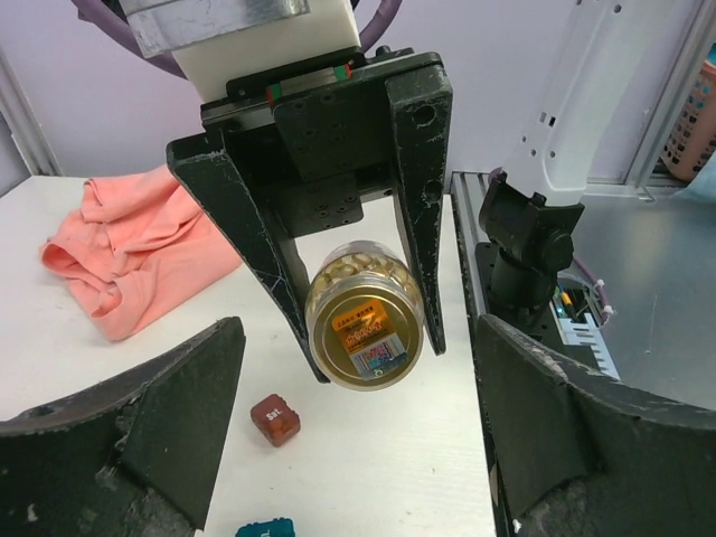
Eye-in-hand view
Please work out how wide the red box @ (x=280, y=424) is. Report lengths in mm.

Probably around 29 millimeters.

